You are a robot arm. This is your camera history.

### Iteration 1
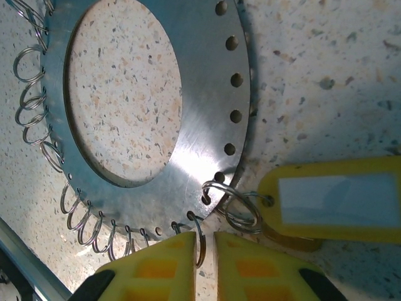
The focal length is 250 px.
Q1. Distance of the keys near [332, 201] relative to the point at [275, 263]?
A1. about 2.4 cm

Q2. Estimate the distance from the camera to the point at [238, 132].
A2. about 8.5 cm


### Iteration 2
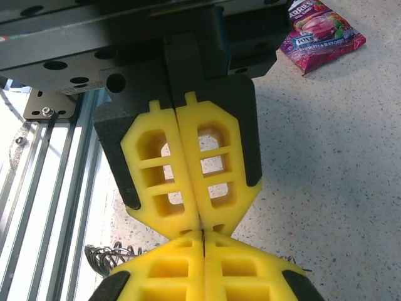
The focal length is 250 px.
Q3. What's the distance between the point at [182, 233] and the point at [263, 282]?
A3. about 4.1 cm


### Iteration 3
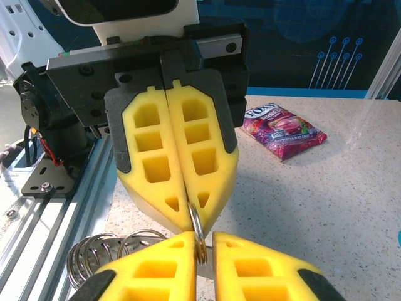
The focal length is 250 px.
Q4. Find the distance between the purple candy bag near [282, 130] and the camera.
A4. about 45.8 cm

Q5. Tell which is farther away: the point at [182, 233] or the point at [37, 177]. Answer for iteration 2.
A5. the point at [37, 177]

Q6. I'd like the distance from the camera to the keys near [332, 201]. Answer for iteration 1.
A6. about 6.8 cm


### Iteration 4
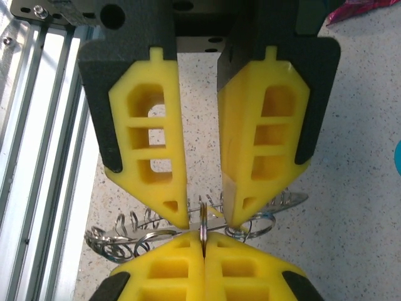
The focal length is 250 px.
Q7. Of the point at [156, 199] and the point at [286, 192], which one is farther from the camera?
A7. the point at [286, 192]

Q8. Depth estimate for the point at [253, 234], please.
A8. about 28.7 cm

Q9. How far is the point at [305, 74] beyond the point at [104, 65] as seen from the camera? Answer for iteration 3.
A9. about 57.7 cm

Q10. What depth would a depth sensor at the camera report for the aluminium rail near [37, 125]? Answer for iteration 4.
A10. about 27.7 cm

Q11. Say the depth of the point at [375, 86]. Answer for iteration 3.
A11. about 71.0 cm

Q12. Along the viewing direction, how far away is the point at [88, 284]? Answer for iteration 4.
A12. about 26.1 cm

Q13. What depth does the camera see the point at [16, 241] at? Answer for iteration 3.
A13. about 28.8 cm

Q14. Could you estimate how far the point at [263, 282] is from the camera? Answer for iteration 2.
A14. about 5.9 cm

